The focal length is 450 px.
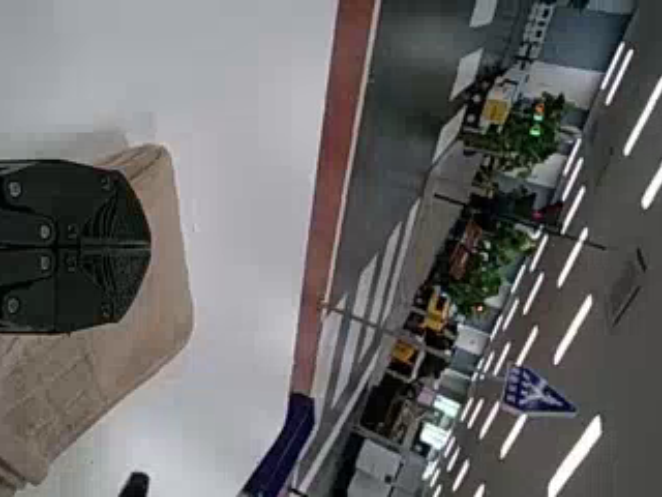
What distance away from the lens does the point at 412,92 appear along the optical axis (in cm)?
442.6

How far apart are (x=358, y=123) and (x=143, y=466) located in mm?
3190

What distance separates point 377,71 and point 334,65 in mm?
788

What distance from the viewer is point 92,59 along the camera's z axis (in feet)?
0.851

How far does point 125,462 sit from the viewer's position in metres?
0.440

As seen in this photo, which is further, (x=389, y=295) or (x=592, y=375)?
(x=389, y=295)

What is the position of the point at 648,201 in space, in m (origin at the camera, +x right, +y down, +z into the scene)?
(3.860, -0.570, 5.694)

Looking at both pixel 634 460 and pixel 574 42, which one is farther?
pixel 574 42

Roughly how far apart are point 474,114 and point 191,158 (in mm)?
8612

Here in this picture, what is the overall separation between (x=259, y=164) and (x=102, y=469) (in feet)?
1.117

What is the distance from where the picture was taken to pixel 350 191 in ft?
12.296

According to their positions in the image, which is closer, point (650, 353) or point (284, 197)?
point (284, 197)

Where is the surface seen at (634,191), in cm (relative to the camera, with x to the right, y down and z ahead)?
(420.5, -79.5, 648.6)

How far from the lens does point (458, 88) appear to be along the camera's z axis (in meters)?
6.577

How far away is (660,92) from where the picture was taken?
693.1 cm

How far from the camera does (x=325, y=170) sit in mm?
3241

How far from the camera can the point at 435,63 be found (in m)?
4.896

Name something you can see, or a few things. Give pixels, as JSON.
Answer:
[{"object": "towel", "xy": [162, 280]}]
